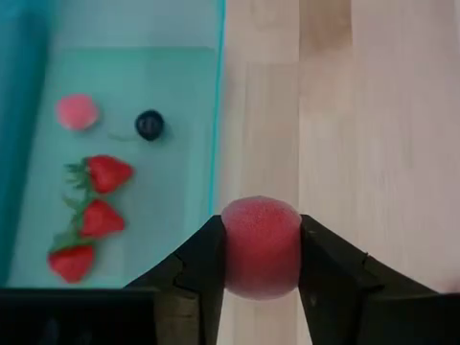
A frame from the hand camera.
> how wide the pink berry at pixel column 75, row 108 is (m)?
About 0.032 meters.
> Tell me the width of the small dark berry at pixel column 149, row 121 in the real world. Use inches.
About 0.9 inches.
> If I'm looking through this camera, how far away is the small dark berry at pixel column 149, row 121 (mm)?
About 253 millimeters.
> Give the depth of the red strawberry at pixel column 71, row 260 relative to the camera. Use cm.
About 23.5 centimeters.
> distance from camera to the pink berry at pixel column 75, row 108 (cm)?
About 25.9 centimeters.
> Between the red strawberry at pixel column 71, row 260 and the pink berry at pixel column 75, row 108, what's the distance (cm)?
About 12.3 centimeters.
